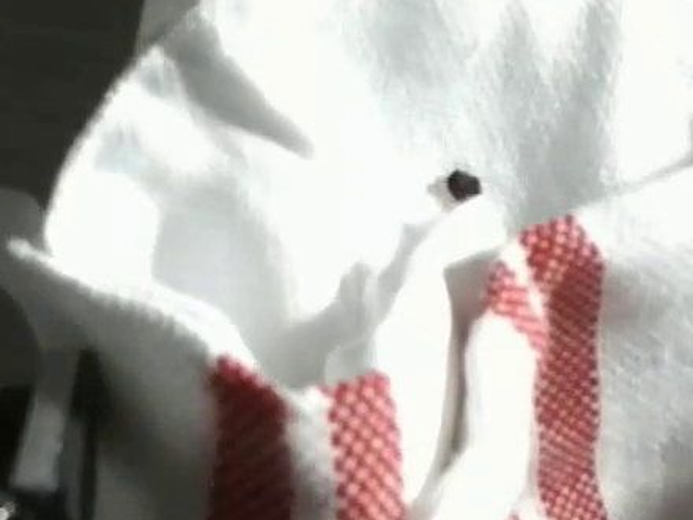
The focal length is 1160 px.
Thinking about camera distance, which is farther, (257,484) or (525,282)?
(525,282)

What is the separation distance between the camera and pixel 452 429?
0.163 meters

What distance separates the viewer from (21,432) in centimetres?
13.5

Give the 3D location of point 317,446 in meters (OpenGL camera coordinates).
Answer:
(-0.004, -0.023, -0.141)

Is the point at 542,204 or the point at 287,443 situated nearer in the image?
the point at 287,443

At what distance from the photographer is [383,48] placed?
0.616 ft

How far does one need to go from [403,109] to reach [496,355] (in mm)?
45

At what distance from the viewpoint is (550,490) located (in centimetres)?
18.5

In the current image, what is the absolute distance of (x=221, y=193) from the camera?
16.6cm

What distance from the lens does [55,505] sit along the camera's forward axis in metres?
0.118

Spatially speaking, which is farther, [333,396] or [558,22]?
[558,22]

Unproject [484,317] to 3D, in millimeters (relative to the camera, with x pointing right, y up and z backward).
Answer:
(19, -8, -168)

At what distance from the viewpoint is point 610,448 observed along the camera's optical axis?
0.188 m

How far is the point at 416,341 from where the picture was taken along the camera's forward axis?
15.7 centimetres

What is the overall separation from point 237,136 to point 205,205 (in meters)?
0.013

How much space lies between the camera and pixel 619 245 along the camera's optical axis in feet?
0.582

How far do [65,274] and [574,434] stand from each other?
8.5cm

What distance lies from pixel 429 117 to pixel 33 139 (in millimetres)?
67

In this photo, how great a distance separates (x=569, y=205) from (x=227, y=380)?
0.076 metres

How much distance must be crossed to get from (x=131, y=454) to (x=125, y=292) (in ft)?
0.072

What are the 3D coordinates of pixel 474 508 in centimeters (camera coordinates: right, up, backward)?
(1.7, -3.3, -15.8)
